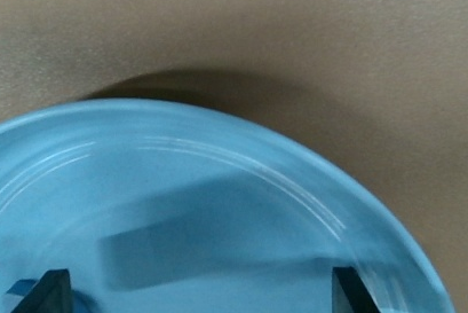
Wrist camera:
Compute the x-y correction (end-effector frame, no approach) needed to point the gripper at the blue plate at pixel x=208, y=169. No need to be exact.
Move 0 centimetres to the right and 4 centimetres up.
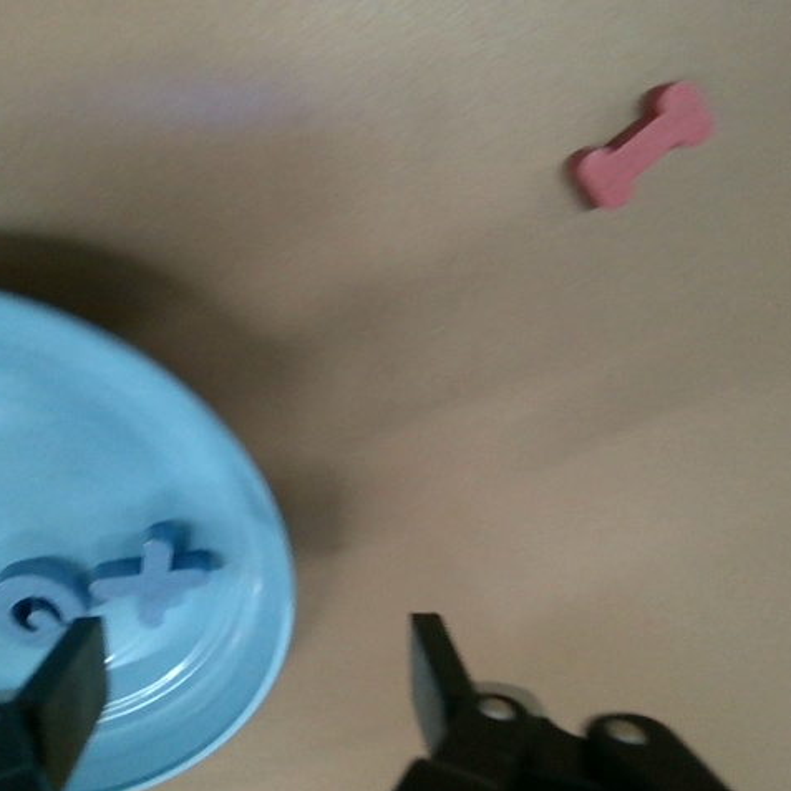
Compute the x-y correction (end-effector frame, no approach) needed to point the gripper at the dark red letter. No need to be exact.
Move 10 centimetres to the right and 12 centimetres up.
